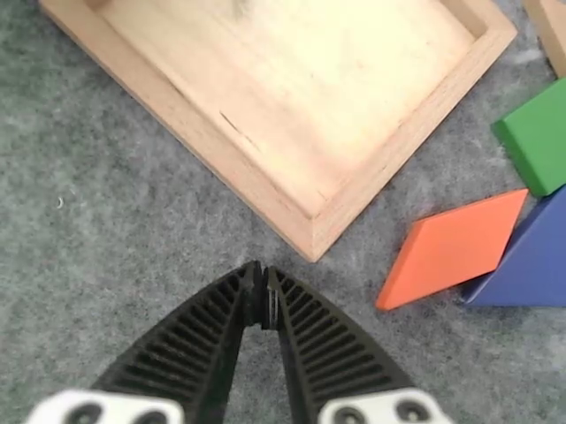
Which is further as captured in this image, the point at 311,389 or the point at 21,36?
the point at 21,36

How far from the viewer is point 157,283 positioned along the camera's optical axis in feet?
0.442

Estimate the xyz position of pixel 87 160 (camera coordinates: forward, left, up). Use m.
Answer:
(0.134, 0.064, 0.016)

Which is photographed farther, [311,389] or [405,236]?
[405,236]

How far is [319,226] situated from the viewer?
5.37 inches

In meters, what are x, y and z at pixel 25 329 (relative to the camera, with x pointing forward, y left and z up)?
(0.126, 0.080, -0.038)

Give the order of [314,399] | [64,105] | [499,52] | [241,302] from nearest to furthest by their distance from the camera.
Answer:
[314,399]
[241,302]
[64,105]
[499,52]

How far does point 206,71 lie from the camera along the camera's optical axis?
5.60 inches

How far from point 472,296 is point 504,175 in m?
0.052

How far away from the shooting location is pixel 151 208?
137 millimetres

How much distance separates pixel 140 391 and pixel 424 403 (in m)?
0.054

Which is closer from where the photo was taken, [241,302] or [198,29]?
[241,302]

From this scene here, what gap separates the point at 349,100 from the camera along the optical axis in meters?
0.151

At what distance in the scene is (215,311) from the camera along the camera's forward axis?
108mm

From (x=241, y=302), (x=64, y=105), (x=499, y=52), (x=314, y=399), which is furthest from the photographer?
(x=499, y=52)

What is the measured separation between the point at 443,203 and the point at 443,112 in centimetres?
3.4

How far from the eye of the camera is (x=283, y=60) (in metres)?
0.148

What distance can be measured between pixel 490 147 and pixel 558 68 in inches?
1.85

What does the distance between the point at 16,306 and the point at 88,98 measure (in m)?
0.071

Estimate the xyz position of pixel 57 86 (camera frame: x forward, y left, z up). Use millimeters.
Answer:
(135, 74, 41)

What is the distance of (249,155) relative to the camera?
0.464 ft

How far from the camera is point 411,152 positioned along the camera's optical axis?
0.145 meters

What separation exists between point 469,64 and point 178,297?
0.137 metres
